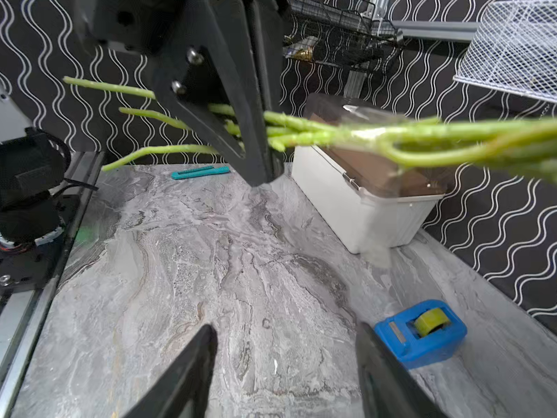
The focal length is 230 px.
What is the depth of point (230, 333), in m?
0.300
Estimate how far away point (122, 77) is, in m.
0.548
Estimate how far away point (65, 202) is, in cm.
42.1
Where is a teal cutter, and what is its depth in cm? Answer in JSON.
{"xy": [207, 170], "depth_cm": 61.3}
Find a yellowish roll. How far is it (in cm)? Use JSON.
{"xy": [432, 319], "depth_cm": 30.4}
